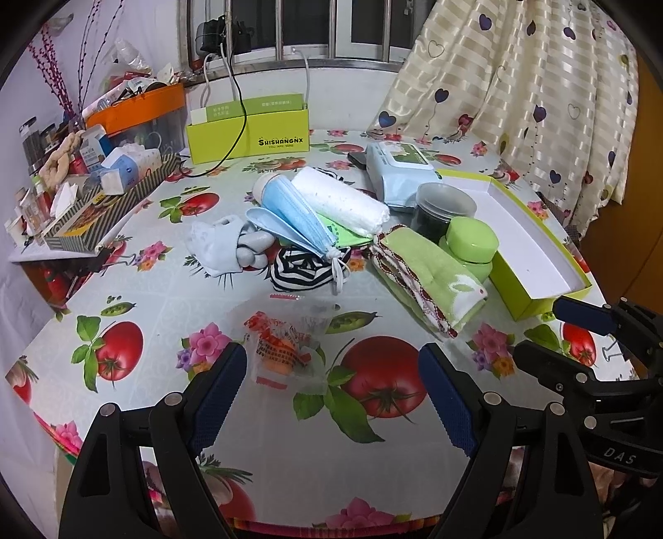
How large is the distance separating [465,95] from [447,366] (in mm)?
710

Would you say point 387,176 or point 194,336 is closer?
point 194,336

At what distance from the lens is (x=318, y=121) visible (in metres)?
0.608

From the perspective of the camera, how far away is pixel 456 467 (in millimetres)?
122

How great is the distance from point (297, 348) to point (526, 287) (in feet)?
0.859

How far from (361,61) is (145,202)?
61.2 centimetres

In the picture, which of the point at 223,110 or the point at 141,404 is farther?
the point at 223,110

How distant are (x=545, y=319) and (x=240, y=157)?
60.5 centimetres

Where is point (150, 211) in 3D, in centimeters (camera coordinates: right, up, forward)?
(-30.2, 11.3, 34.1)

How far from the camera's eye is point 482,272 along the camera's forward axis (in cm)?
20.7

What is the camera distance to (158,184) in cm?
41.7

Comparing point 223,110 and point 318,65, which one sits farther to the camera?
point 318,65

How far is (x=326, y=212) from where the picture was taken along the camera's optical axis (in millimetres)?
239

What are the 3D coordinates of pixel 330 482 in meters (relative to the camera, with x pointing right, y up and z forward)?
(0.000, -0.126, 0.121)

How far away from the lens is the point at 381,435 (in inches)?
5.65

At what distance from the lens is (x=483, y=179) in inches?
15.14

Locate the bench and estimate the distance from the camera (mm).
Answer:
[266,477], 122 mm

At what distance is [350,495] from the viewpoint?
11.4 centimetres

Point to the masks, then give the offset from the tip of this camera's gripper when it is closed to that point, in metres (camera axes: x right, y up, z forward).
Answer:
(296, 213), offset (-0.028, 0.090, 0.079)
